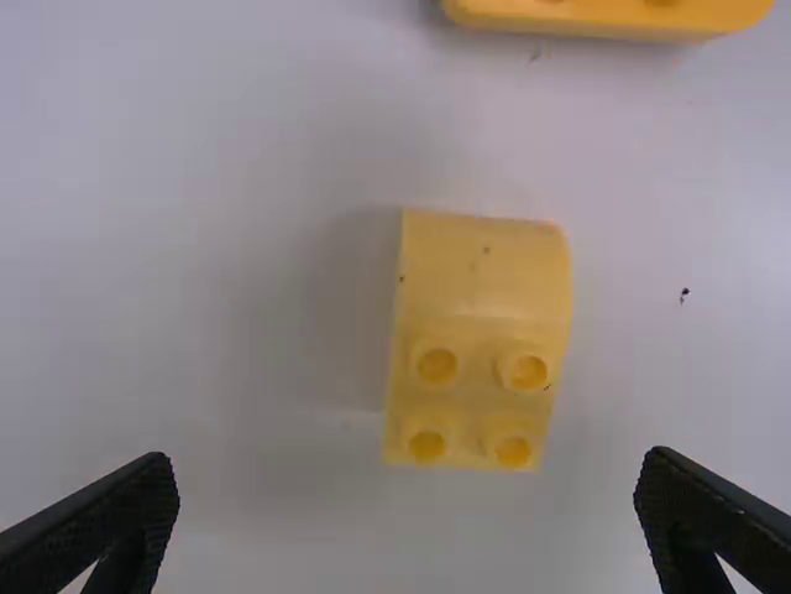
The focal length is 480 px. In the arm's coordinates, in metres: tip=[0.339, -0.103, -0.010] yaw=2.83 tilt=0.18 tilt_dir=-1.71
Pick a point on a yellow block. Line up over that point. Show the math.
Yellow block: pixel (476, 340)
Where the gripper would land: (408, 477)
Gap right in the image ≈ 0.011 m
Gap up in the image ≈ 0.030 m
Image right, in the arm's axes = (cos(yaw), sin(yaw)) = (cos(2.83), sin(2.83)) = (-0.952, 0.307)
Image up, in the arm's axes = (-sin(yaw), cos(yaw)) = (-0.307, -0.952)
Move = gap right × image right + gap up × image up = 0.011 × (-0.952, 0.307) + 0.030 × (-0.307, -0.952) = (-0.020, -0.025) m
Goal = tip + move = (0.339, -0.103) + (-0.020, -0.025) = (0.319, -0.128) m
Distance to move = √((-0.020)² + (-0.025)²) = 0.032 m
Already lined up (within 0.02 m)? 0.032 ≥ 0.02, so no
